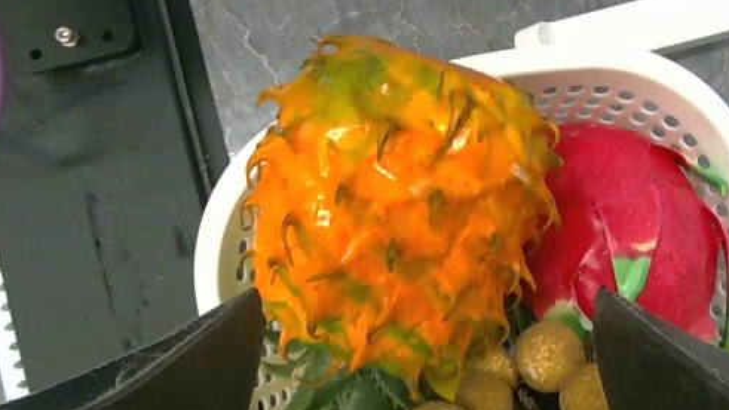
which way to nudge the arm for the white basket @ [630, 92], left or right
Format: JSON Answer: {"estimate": "right"}
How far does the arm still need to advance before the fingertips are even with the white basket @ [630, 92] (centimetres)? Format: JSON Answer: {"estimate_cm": 12.8}
